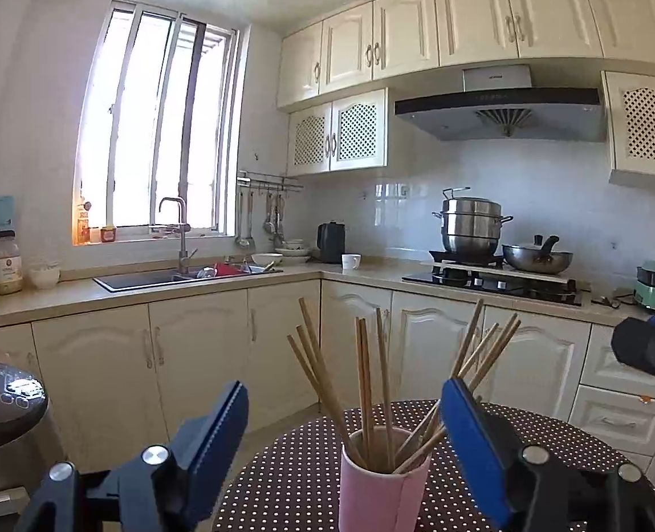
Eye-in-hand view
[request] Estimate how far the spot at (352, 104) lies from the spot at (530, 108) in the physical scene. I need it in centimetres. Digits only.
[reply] 101.5
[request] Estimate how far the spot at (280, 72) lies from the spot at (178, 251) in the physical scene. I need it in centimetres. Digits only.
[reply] 133.4
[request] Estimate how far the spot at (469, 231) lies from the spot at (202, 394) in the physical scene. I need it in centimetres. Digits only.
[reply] 128.4
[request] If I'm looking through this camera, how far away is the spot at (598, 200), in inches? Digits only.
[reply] 50.3
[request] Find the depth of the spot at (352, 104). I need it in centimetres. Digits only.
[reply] 185.0
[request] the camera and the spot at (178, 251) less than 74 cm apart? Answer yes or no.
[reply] No
